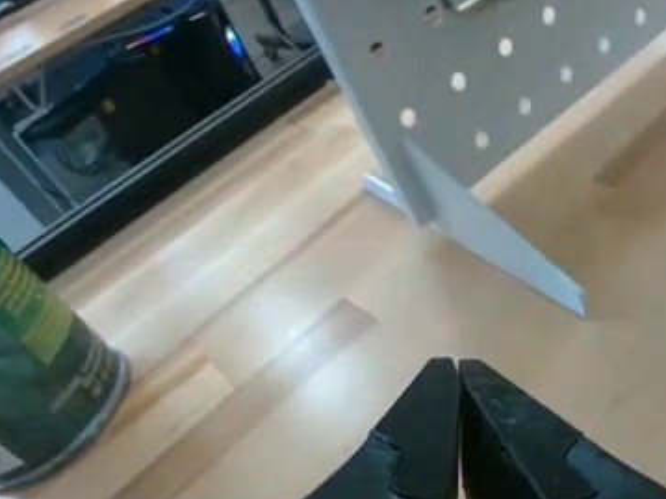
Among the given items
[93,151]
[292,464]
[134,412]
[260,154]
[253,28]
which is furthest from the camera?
[253,28]

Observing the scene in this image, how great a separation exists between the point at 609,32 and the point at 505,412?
8.82 inches

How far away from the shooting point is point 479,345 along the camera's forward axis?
0.187 meters

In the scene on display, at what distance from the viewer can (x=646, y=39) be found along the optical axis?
25.9cm

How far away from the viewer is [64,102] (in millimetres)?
2134

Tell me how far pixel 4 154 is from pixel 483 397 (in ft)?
6.911

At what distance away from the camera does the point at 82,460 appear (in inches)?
9.00

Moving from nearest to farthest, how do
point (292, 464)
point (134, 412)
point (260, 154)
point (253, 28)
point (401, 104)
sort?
point (292, 464) → point (401, 104) → point (134, 412) → point (260, 154) → point (253, 28)

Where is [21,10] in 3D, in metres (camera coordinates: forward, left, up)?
(2.258, 1.074, 0.830)

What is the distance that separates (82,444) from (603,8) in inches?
10.55

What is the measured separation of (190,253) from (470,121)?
0.160 metres

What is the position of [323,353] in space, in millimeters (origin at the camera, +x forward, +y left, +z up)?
(216, 3, -37)

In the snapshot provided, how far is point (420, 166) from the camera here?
0.695 feet

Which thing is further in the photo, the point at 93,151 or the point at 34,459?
the point at 93,151

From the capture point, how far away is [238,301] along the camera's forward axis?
0.263 meters

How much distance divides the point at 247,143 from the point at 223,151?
0.016m

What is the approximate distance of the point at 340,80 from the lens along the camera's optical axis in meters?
0.202

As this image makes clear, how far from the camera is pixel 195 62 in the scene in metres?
2.378

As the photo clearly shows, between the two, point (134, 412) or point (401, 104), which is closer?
point (401, 104)

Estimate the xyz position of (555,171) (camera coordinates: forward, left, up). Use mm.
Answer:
(236, -90, 32)

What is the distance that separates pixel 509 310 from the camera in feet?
0.632

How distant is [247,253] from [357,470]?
0.230 m

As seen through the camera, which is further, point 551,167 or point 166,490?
point 551,167
